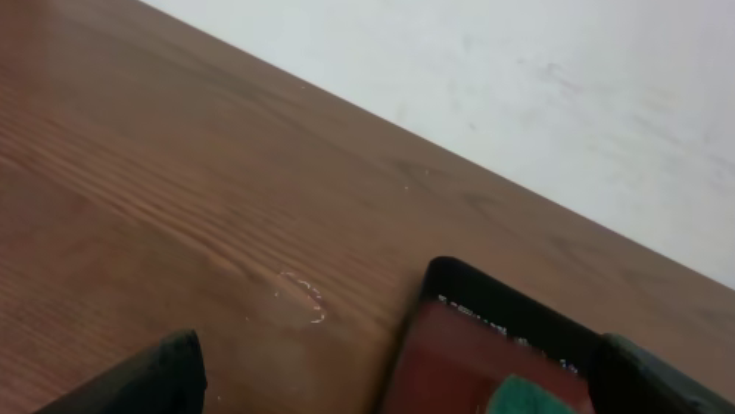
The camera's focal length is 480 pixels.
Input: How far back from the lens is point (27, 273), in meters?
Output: 0.265 m
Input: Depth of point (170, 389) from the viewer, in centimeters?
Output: 8.5 cm
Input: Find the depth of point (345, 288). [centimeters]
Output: 34.4 cm
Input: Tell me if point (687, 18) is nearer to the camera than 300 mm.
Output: no
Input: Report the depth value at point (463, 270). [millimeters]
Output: 342 mm
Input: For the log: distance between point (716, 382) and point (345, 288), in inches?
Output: 14.3 in
